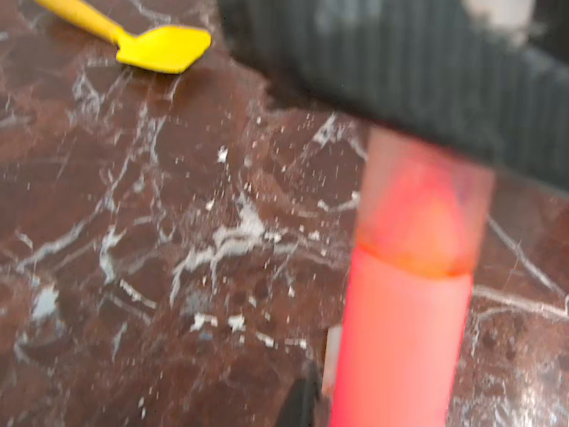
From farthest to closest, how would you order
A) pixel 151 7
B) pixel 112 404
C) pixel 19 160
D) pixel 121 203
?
pixel 151 7 > pixel 19 160 > pixel 121 203 > pixel 112 404

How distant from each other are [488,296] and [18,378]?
30.6cm

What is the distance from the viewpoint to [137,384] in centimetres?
28.4

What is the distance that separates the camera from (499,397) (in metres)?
0.27

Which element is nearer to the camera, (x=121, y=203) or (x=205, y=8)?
(x=121, y=203)

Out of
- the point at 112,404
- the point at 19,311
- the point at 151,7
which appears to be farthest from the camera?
the point at 151,7

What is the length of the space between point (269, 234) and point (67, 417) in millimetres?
154

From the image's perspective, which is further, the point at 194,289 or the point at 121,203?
the point at 121,203

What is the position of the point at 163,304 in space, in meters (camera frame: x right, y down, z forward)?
(-0.077, 0.054, 0.310)

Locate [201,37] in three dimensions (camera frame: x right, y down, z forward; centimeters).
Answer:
(-8.2, -17.0, 43.6)

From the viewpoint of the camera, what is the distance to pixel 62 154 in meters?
0.38

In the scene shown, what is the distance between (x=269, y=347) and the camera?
291mm

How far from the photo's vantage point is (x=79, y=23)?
464mm

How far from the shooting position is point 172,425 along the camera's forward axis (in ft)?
0.89

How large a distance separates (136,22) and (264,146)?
0.764ft

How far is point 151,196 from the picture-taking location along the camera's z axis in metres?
0.36

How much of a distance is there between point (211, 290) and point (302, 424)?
0.797 feet

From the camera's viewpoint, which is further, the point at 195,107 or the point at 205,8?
the point at 205,8

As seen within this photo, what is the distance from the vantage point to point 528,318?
0.29m

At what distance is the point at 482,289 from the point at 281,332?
15.1cm

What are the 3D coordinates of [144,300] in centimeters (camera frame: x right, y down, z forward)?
(-9.0, 5.2, 31.3)

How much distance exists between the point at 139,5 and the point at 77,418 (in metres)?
0.41

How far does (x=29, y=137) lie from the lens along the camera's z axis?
39.5cm
